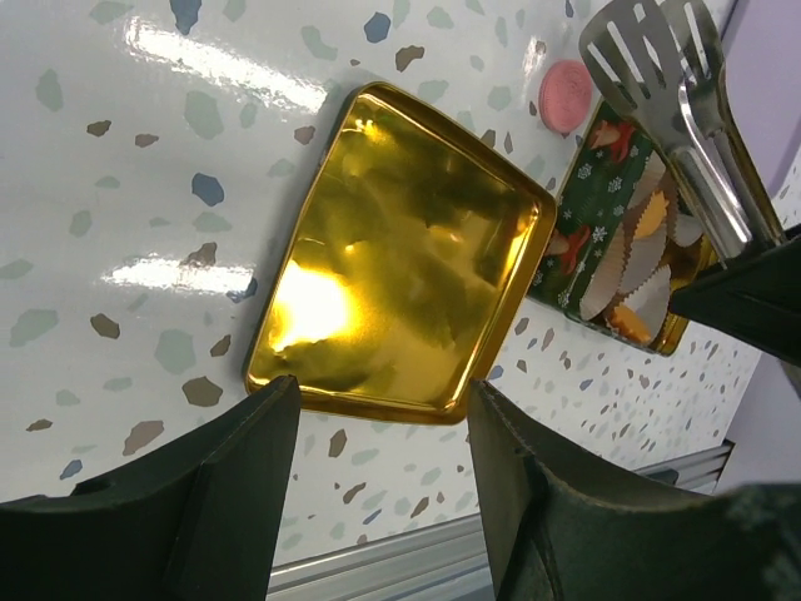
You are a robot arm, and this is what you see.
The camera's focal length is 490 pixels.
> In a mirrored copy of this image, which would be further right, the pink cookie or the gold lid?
the gold lid
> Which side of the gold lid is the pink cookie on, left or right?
right
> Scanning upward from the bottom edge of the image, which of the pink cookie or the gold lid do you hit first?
the gold lid
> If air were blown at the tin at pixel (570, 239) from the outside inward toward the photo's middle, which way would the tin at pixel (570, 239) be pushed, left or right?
left
